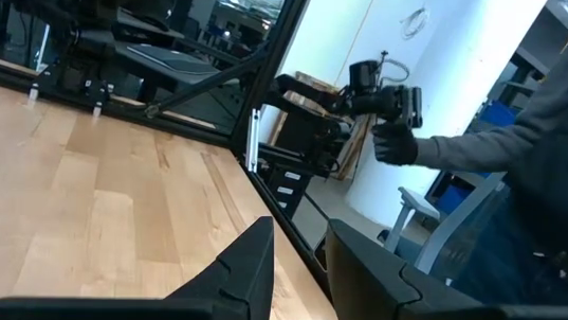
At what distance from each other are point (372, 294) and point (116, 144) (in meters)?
0.598

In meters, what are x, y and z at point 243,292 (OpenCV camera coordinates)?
(-0.007, 0.024, 0.060)

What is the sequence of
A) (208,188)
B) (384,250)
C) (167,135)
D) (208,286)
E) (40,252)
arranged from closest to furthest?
(208,286) → (384,250) → (40,252) → (208,188) → (167,135)

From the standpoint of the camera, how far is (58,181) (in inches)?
16.05

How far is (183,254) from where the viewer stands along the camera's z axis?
38.6 centimetres

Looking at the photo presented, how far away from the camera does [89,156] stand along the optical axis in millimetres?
502

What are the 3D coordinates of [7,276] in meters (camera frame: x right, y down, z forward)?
(-0.225, 0.094, 0.261)

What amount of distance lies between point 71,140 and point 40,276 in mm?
310

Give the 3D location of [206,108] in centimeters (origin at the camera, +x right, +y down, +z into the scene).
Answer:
(-18.9, -12.4, 82.9)

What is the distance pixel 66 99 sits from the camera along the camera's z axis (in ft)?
2.095

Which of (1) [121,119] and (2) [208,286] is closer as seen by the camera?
(2) [208,286]

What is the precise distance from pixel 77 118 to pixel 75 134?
8.1 centimetres

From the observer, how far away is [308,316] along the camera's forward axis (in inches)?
15.11

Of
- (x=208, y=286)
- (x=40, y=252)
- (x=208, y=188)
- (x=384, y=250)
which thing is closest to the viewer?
(x=208, y=286)

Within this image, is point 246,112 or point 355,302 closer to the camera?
point 355,302

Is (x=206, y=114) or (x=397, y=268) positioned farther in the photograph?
(x=206, y=114)

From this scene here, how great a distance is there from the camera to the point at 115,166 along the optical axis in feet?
1.663

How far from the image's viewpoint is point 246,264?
0.235 feet

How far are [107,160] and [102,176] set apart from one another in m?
0.058

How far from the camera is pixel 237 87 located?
2.783 ft

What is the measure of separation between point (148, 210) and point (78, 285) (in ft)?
0.528

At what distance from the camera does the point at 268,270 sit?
0.080m

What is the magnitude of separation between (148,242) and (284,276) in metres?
0.175
